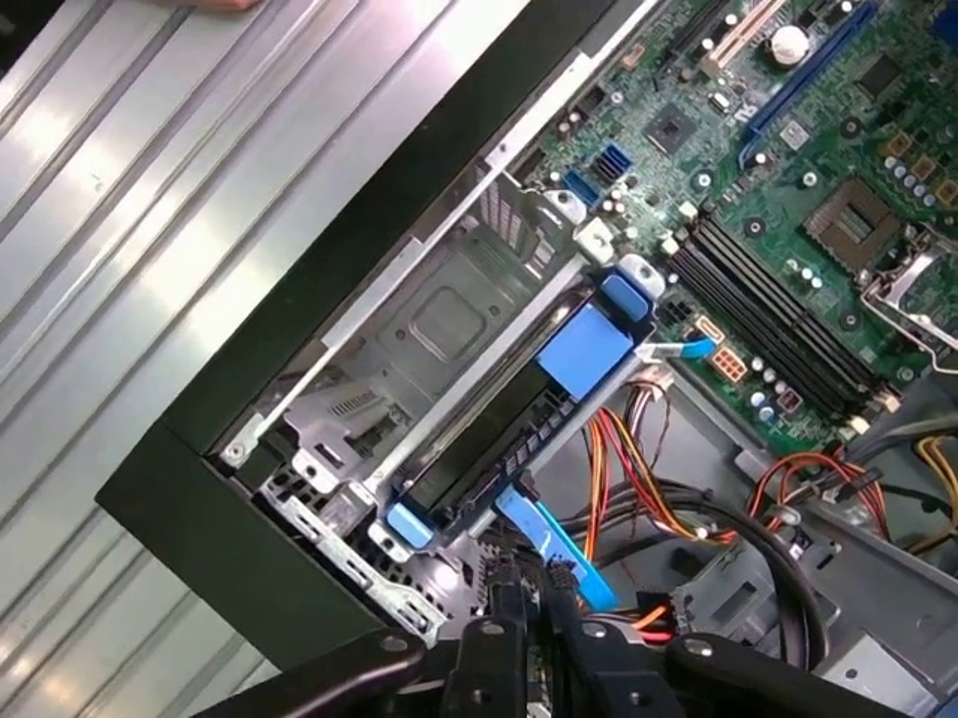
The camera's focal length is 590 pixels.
Measured across, the small square chip located at [669, 127] comes to 22 millimetres.
From the look of it, the small square chip located at [669, 127] is 329 millimetres from the camera.
As the crow flies, the motherboard located at [764, 145] to the small square chip located at [669, 127] is 55 millimetres.
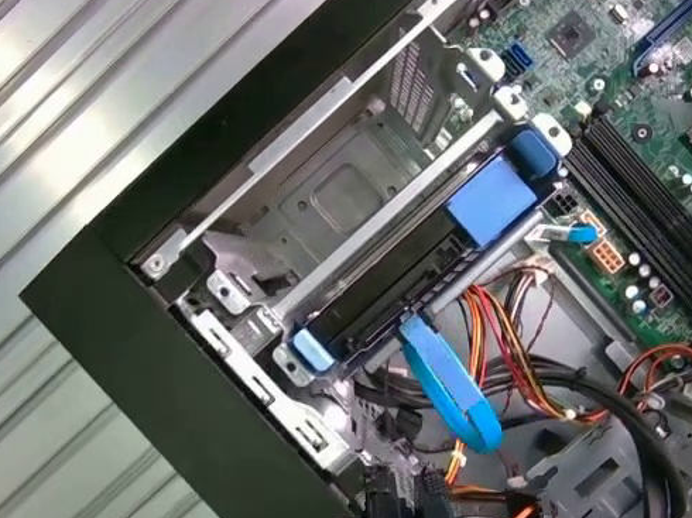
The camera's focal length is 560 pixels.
From the look of it, the small square chip located at [572, 34] is 332 millimetres from the camera.
As the crow flies, the motherboard located at [660, 41] to the small square chip located at [572, 34] is 53 millimetres.
